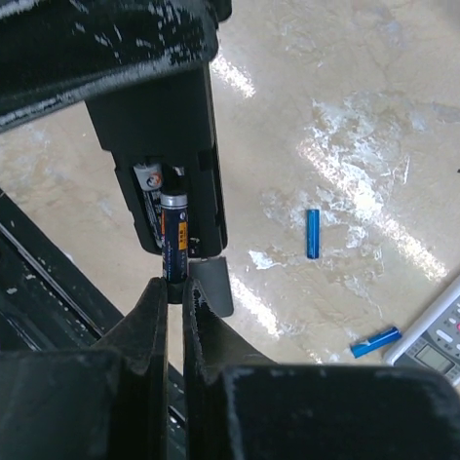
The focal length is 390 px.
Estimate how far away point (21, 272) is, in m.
0.410
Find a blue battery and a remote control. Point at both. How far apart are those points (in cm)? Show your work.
Blue battery: at (312, 213), depth ≈ 32.7 cm
Remote control: at (443, 341), depth ≈ 30.8 cm
Gap in the image plane ≈ 14.6 cm
Depth gap = 32.7 − 30.8 = 1.9 cm
Distance = √(gap in the image plane² + depth gap²) = √(14.6² + 1.9²) = 14.7 cm
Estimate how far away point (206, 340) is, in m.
0.084
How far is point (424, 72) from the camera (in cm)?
29.9
